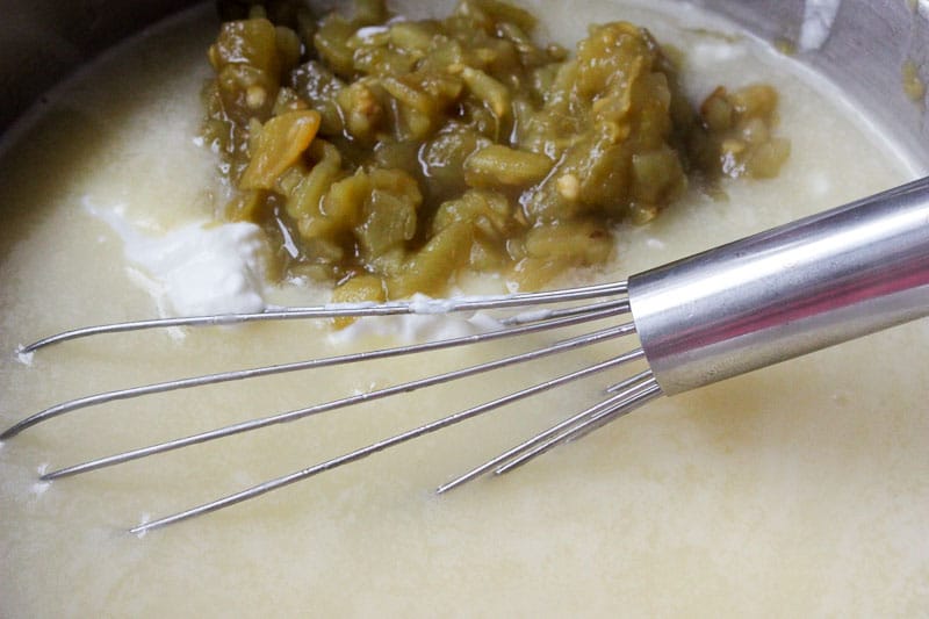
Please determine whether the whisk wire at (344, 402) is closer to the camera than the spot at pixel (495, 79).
Yep.
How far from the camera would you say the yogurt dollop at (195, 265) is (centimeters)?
30.9cm.
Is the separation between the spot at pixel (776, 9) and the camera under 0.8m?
Yep.
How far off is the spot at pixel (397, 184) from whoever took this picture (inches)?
12.2in.
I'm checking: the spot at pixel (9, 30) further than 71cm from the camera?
Nope.
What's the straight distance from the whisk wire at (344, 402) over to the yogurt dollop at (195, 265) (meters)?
0.057m.
